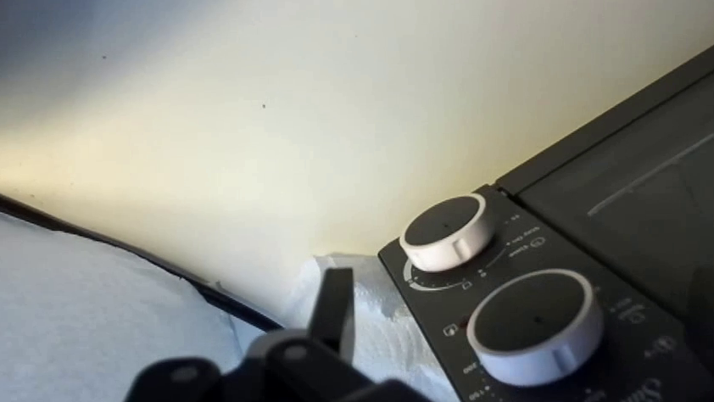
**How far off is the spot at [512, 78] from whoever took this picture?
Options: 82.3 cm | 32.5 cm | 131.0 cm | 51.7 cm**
32.5 cm

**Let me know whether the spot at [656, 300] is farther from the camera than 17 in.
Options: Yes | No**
No

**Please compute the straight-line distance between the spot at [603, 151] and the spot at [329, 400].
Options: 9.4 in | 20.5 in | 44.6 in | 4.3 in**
9.4 in

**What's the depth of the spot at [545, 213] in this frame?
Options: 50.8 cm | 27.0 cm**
27.0 cm

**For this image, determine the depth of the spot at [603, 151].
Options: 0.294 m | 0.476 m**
0.294 m

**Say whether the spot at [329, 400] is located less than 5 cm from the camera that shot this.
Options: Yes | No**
No

